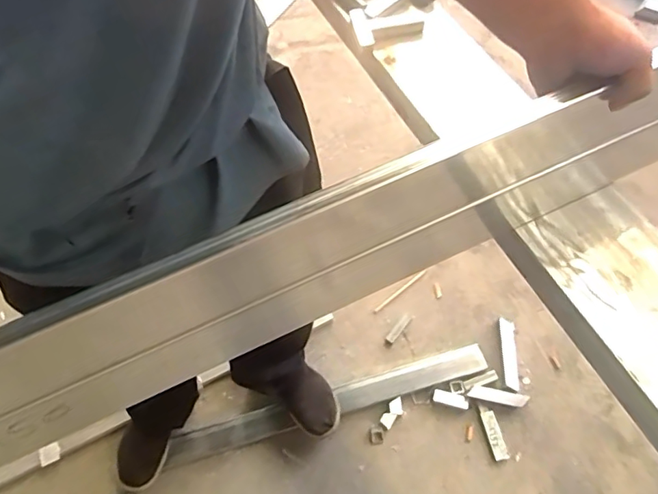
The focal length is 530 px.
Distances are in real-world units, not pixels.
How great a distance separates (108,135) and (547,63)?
37.3 cm

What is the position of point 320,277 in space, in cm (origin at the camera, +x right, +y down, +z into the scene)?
(-2.3, 8.1, 141.4)

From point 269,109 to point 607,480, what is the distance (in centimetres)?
109.9

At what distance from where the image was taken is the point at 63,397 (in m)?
1.309

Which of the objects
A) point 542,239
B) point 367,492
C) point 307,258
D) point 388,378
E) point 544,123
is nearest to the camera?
point 542,239

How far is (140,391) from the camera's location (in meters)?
1.338

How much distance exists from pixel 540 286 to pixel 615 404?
0.719 meters

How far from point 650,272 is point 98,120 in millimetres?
575

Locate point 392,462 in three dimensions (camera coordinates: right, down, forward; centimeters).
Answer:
(14.1, 48.0, 118.4)

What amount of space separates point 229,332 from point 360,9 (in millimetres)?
889

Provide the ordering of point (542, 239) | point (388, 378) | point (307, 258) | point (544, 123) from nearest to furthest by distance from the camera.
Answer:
point (542, 239) → point (544, 123) → point (388, 378) → point (307, 258)

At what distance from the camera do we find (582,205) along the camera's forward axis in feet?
2.125

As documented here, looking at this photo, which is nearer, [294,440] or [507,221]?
[507,221]

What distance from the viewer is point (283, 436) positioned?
119.4 centimetres

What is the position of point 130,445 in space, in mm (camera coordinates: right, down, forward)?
(-444, 442, 1185)

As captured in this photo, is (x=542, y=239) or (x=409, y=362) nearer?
(x=542, y=239)

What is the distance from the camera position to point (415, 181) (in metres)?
1.421

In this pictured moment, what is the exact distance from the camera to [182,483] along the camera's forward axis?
1.211 metres

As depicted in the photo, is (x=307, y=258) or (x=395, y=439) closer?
(x=395, y=439)

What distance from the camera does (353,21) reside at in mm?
836

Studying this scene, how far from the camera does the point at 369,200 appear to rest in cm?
144.7

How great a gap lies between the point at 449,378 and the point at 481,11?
3.204 ft

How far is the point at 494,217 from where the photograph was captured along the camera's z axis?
0.664 meters
